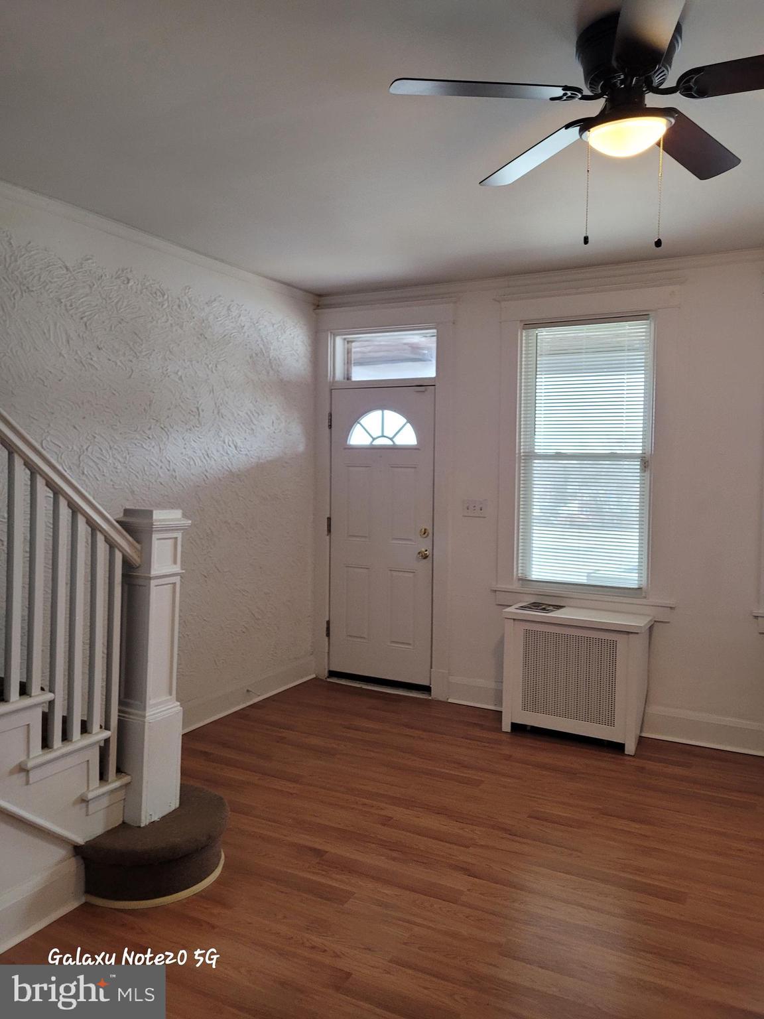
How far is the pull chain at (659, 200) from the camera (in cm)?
214.5
